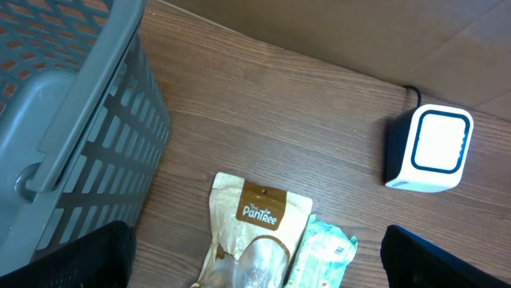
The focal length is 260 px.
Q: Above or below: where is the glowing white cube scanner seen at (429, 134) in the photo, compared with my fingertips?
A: Above.
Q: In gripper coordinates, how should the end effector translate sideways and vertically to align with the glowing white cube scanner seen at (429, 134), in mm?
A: Right by 242 mm, then down by 73 mm.
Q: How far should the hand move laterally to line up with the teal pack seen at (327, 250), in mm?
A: Right by 103 mm.
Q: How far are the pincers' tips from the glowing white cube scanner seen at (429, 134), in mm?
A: Approximately 362 mm.
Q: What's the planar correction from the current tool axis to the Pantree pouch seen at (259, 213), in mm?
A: Right by 5 mm, then down by 176 mm.
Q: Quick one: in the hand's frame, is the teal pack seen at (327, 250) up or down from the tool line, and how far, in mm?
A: Down by 229 mm.
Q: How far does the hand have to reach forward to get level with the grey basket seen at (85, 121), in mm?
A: Approximately 69 mm.
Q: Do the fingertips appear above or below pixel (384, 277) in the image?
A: Above.
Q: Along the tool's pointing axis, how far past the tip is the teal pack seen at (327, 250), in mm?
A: Approximately 197 mm.
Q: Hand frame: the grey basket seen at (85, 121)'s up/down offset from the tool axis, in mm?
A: Up by 19 mm.
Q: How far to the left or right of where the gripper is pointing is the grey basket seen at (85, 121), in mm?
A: Left by 98 mm.
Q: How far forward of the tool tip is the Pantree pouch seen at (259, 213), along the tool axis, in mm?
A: Approximately 217 mm.
